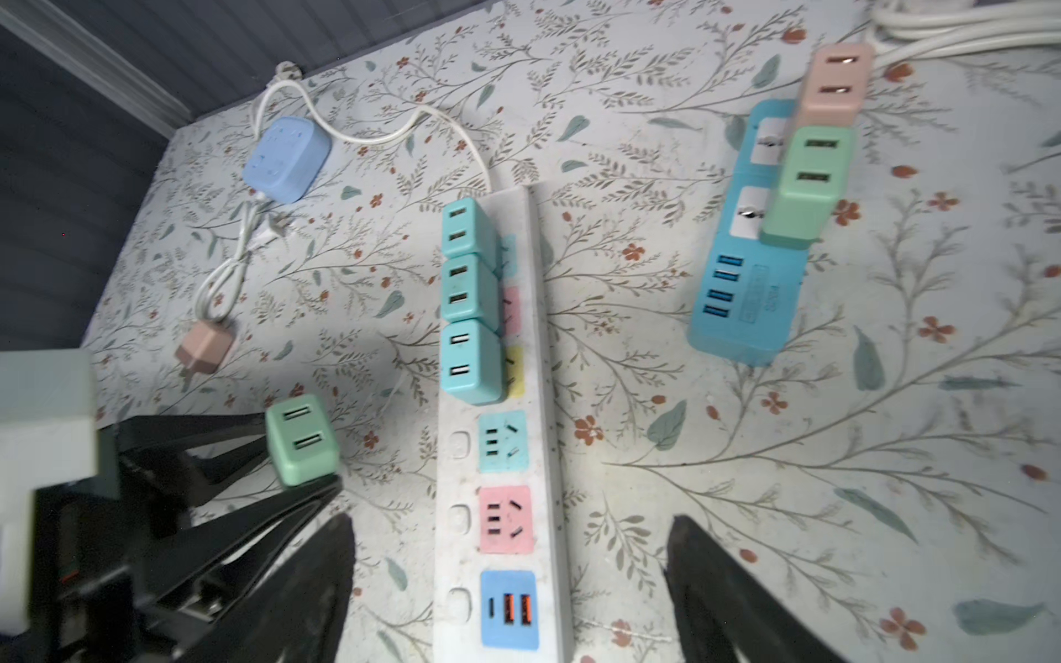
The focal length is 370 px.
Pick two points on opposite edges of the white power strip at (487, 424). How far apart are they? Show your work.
Physical size ≈ 7.9 cm
Opposite edges: (439, 424), (554, 424)
Apparent size = 554 − 439 = 115 px
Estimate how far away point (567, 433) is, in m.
0.255
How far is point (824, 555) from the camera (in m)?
0.189
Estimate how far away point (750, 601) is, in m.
0.067
